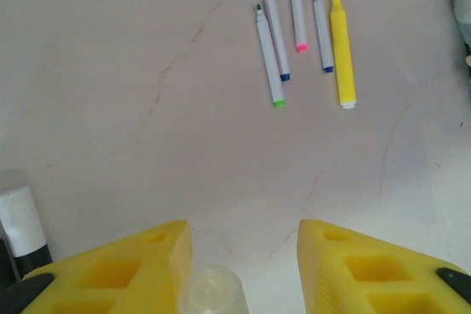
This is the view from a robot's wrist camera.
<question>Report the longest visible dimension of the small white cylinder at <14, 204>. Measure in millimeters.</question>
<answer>approx. 32 mm</answer>
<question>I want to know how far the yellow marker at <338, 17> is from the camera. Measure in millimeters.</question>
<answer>approx. 335 mm</answer>
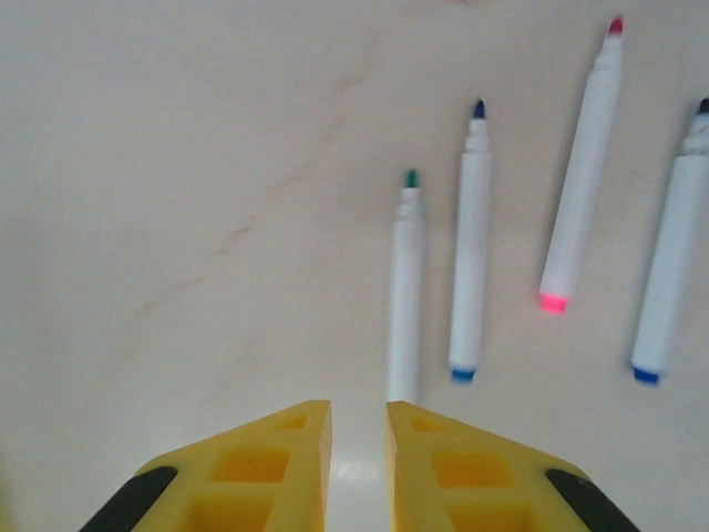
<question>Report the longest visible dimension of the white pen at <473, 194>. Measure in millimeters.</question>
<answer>approx. 90 mm</answer>
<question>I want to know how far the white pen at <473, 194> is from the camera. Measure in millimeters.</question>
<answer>approx. 134 mm</answer>
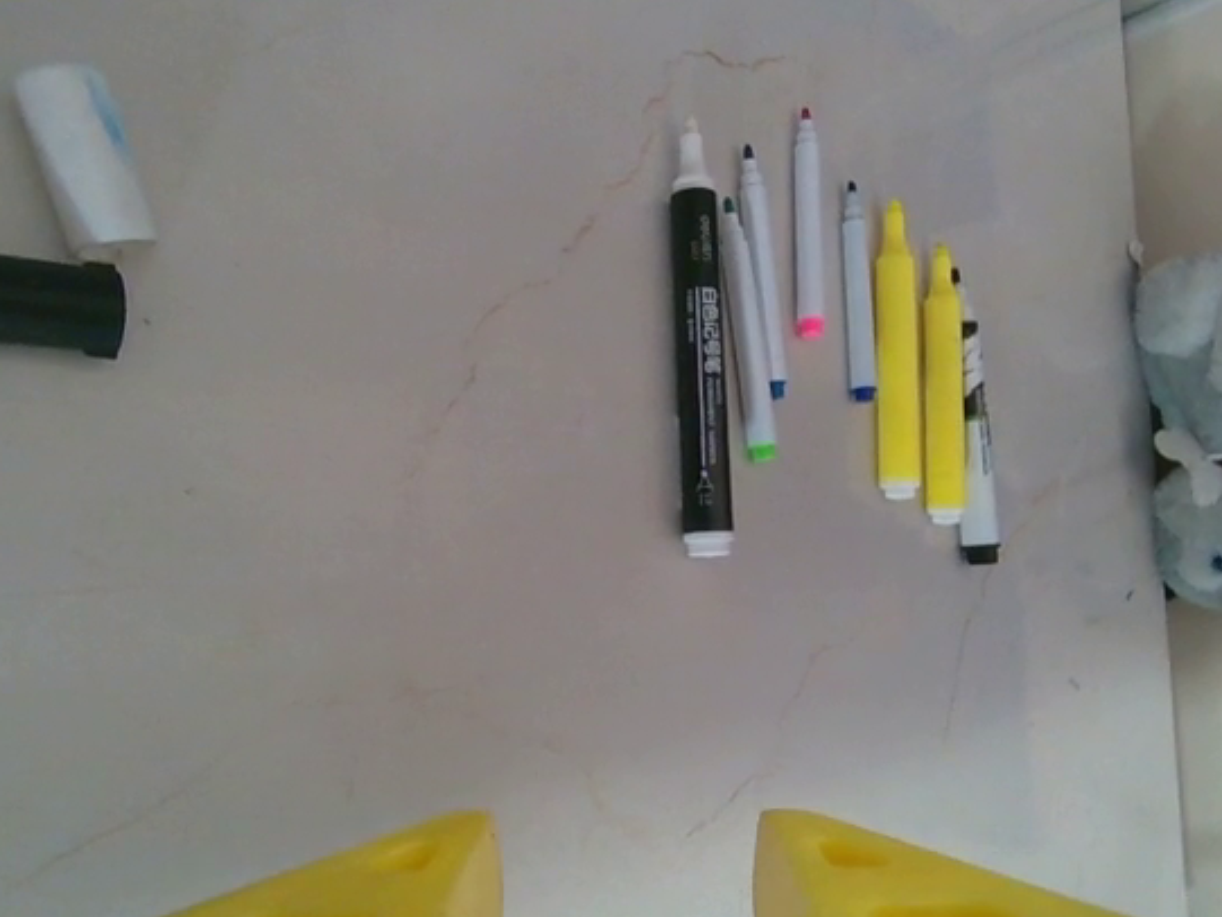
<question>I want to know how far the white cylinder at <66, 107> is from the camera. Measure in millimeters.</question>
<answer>approx. 155 mm</answer>
